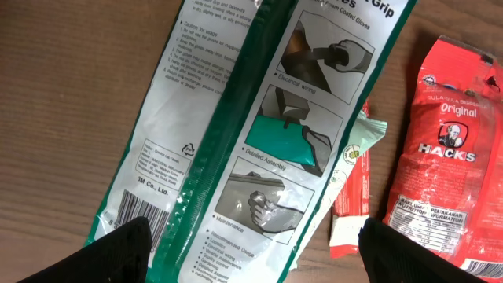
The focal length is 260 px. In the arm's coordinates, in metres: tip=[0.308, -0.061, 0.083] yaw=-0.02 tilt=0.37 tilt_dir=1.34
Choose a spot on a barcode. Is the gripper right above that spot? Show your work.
Barcode: at (135, 207)
Where the gripper would land: (243, 190)
Gap right in the picture ~ -0.069 m
Gap up in the picture ~ -0.015 m
Picture right, in the arm's axes = (cos(yaw), sin(yaw)) = (cos(-0.02), sin(-0.02)) = (1.000, -0.020)
Picture up, in the arm's axes = (-sin(yaw), cos(yaw)) = (0.020, 1.000)
Move = gap right * picture right + gap up * picture up = -0.069 * (1.000, -0.020) + (-0.015) * (0.020, 1.000) = (-0.069, -0.014) m
Goal = tip + move = (0.308, -0.061) + (-0.069, -0.014) = (0.239, -0.075) m
Length of the move = sqrt((-0.069)**2 + (-0.014)**2) = 0.070 m
Lined up (within 0.02 m)? 0.070 >= 0.02, so no
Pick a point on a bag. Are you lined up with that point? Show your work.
Bag: at (212, 177)
Where the gripper would land: (243, 190)
Gap right in the picture ~ -0.019 m
Gap up in the picture ~ 0.008 m
Picture right, in the arm's axes = (cos(yaw), sin(yaw)) = (cos(-0.02), sin(-0.02)) = (1.000, -0.020)
Picture up, in the arm's axes = (-sin(yaw), cos(yaw)) = (0.020, 1.000)
Move = gap right * picture right + gap up * picture up = -0.019 * (1.000, -0.020) + 0.008 * (0.020, 1.000) = (-0.019, 0.008) m
Goal = tip + move = (0.308, -0.061) + (-0.019, 0.008) = (0.289, -0.053) m
Length of the move = sqrt((-0.019)**2 + 0.008**2) = 0.021 m
Lined up (within 0.02 m)? 0.021 >= 0.02, so no
